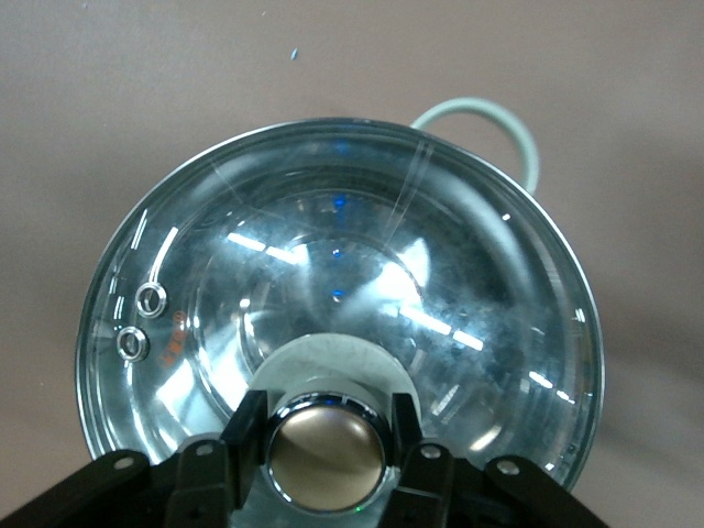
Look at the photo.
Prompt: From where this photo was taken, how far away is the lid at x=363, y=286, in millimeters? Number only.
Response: 208

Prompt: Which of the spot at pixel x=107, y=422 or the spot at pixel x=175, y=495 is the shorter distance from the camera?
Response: spot at pixel x=175, y=495

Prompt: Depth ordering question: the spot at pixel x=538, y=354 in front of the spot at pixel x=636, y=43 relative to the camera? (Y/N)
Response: Y.

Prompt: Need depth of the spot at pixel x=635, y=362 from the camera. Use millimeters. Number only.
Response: 345

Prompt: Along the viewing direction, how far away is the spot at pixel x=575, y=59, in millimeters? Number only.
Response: 315

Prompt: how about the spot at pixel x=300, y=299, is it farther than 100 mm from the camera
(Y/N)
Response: Y.

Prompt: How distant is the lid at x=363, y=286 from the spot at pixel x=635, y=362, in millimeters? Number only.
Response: 272

